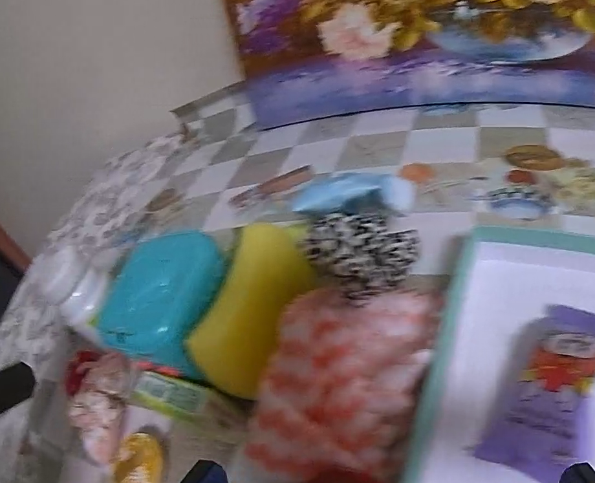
The purple snack packet at <564, 389> sits 134 mm from the camera.
The teal pouch at <160, 293> sits 217 mm from the camera.
The spot at <76, 285> sits 291 mm from the camera.
The yellow sponge at <247, 312> sits 207 mm from the camera.
The pink-and-white fluffy cloth at <343, 370> sits 198 mm from the camera.
The spot at <355, 118> sits 441 mm from the camera.
